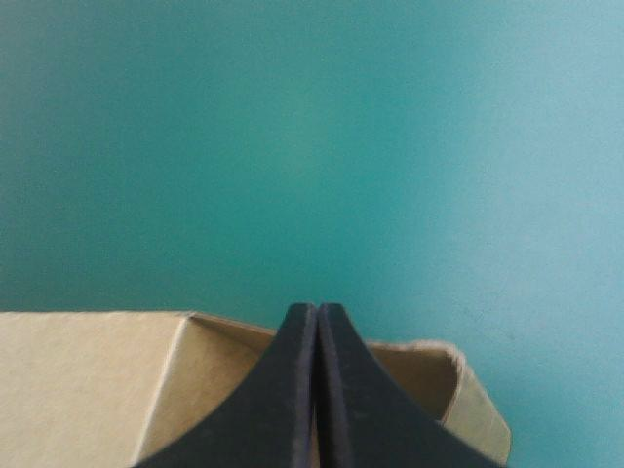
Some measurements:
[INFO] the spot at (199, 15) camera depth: 0.528 metres
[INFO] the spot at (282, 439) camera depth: 0.065 metres
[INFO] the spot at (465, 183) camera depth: 0.347 metres
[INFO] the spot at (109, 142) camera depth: 0.518 metres
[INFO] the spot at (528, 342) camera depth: 0.298 metres
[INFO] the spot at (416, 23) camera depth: 0.412 metres
